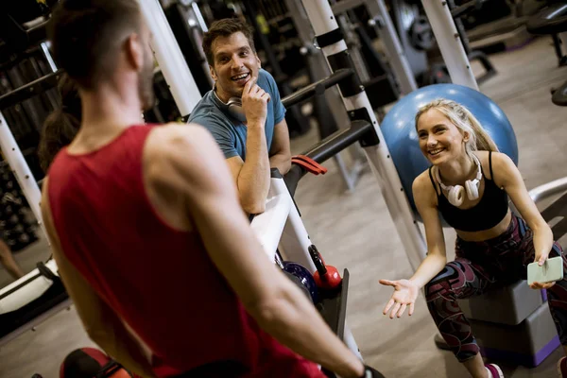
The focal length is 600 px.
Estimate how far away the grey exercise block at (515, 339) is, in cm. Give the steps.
Endpoints: (480, 348), (556, 329)
Actual size ≈ 29.5 cm
Size in pixels = sqrt((556 - 480)^2 + (348 - 329)^2) = 78 px
Distance = focal length * actual size / size in pixels = 600 * 29.5 / 78 = 226.9 cm
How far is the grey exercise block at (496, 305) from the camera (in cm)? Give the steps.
Endpoints: (468, 318), (543, 294)
Actual size ≈ 28.9 cm
Size in pixels = sqrt((543 - 468)^2 + (318 - 294)^2) = 79 px
Distance = focal length * actual size / size in pixels = 600 * 28.9 / 79 = 219.5 cm
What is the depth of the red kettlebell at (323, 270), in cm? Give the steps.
Endpoints: (310, 244), (333, 289)
Actual size ≈ 14.6 cm
Size in pixels = sqrt((333 - 310)^2 + (289 - 244)^2) = 51 px
Distance = focal length * actual size / size in pixels = 600 * 14.6 / 51 = 171.8 cm
